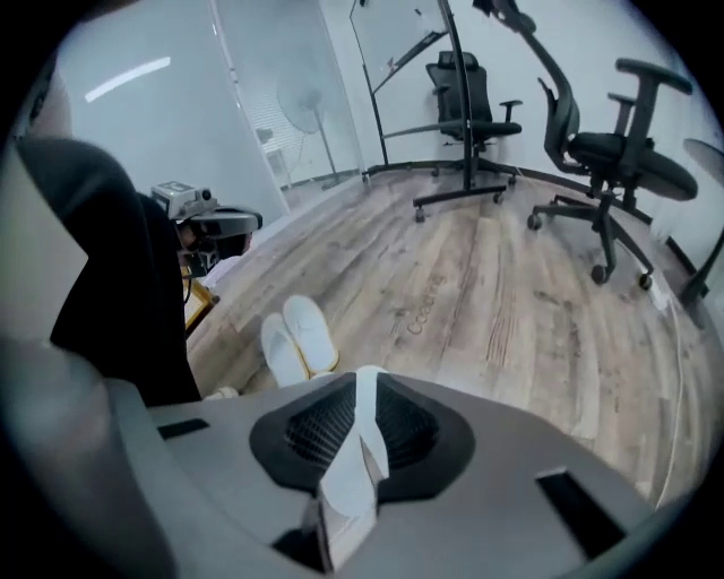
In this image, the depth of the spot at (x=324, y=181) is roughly 52.1 in.
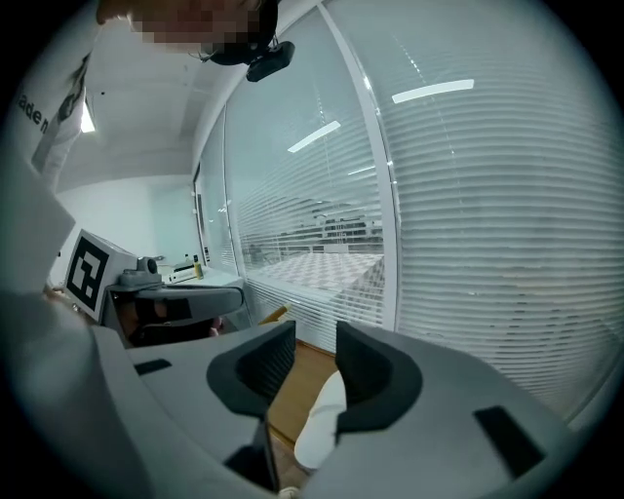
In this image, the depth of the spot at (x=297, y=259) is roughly 23.8 in.
